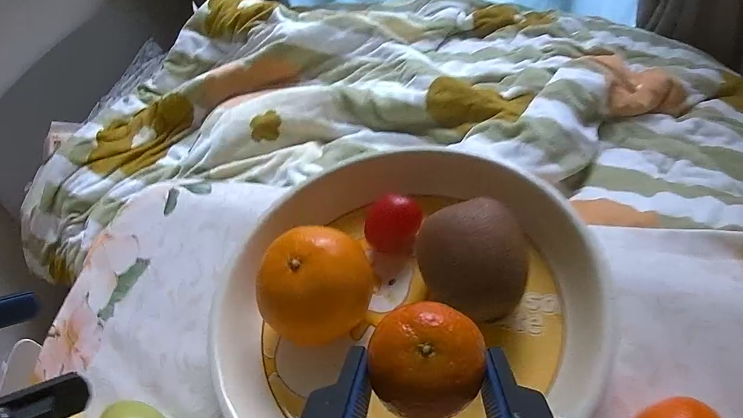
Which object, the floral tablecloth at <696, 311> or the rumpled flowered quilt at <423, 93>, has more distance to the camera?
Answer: The rumpled flowered quilt
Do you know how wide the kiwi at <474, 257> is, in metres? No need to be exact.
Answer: Approximately 0.05 metres
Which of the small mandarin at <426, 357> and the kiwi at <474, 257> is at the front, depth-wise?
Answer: The small mandarin
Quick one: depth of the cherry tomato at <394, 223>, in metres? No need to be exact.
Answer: Approximately 0.20 metres
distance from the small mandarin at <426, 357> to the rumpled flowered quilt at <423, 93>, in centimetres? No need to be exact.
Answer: Approximately 57 centimetres
